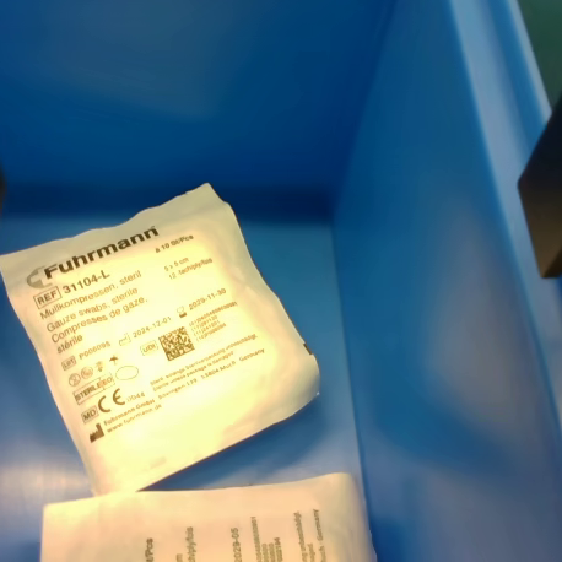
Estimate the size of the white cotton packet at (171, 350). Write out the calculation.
True size ~ 7.8 cm
Opposite edges: (117, 226), (216, 451)
Apparent size = sqrt((216 - 117)**2 + (451 - 226)**2) = 246 px
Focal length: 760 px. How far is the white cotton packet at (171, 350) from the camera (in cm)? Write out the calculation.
Distance from the camera = focal length * true size / apparent size = 760 * 7.8 / 246 = 24.1 cm
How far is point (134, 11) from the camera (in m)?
0.199
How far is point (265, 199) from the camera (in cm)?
27.4
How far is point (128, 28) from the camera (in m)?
0.204
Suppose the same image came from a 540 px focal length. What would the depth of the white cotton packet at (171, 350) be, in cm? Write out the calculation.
Distance from the camera = focal length * true size / apparent size = 540 * 7.8 / 246 = 17.1 cm
